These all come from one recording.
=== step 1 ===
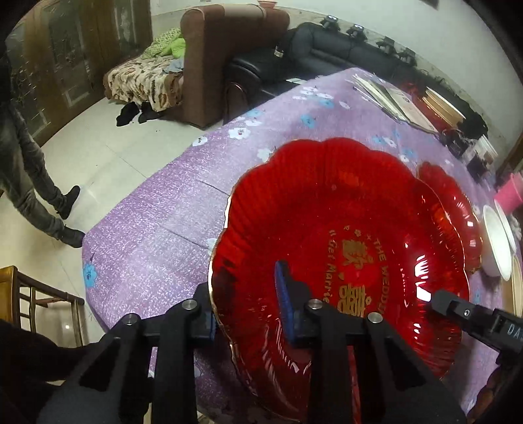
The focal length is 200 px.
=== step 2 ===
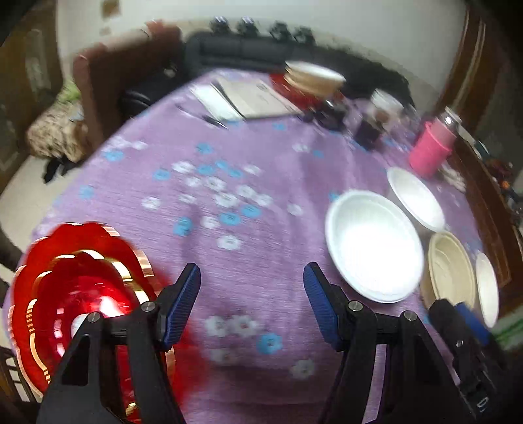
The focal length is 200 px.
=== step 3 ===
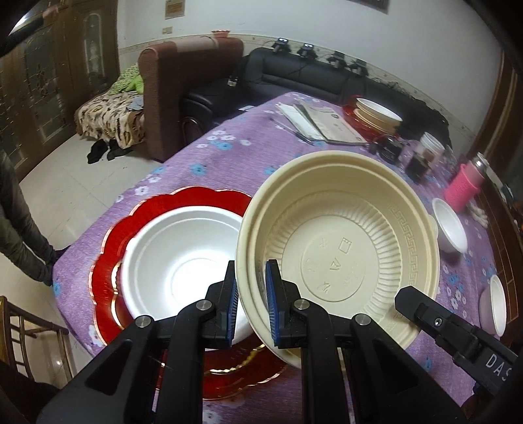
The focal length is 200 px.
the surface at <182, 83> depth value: 107.9 cm.
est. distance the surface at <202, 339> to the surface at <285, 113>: 53.3 cm.
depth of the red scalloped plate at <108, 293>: 13.8 cm.
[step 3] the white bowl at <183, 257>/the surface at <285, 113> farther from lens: The surface at <285, 113>.
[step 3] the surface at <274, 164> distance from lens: 33.7 cm.
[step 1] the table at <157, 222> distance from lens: 13.2 cm.
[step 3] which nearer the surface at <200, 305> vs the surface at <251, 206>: The surface at <200, 305>.
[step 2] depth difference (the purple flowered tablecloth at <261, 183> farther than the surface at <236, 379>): 13.5 cm.
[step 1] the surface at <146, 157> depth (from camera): 121.0 cm.
